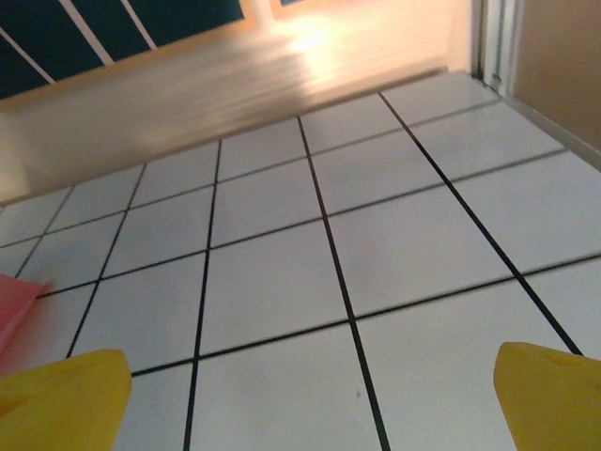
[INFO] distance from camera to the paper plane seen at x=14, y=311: 11.5 inches
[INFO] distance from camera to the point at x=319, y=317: 9.1 inches
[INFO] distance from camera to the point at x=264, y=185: 14.0 inches
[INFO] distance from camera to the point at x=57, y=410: 2.7 inches
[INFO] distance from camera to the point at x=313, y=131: 16.2 inches
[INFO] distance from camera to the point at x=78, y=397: 3.0 inches
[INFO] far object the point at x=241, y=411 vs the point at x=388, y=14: the point at x=388, y=14
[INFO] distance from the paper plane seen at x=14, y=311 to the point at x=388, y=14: 18.5 inches
